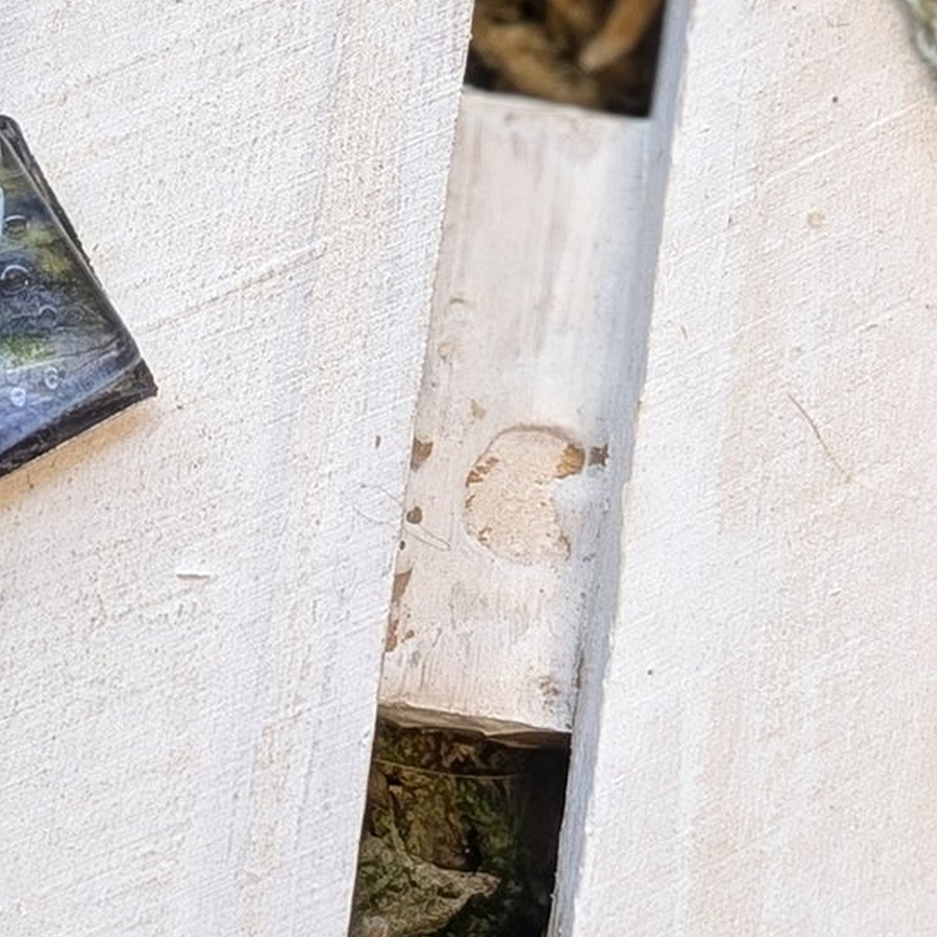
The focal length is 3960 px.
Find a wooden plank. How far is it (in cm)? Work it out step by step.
Pixel: (517, 416)
Edges: (476, 724), (565, 108)
Apparent size = √((565 − 476)² + (724 − 108)²) = 622 px
Physical size ≈ 3.3 cm
Distance = focal length × physical size ÷ apparent size = 3960 × 3.3 ÷ 622 = 21.0 cm
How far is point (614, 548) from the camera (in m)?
0.206
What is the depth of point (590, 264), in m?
0.212
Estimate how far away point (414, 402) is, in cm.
20.5
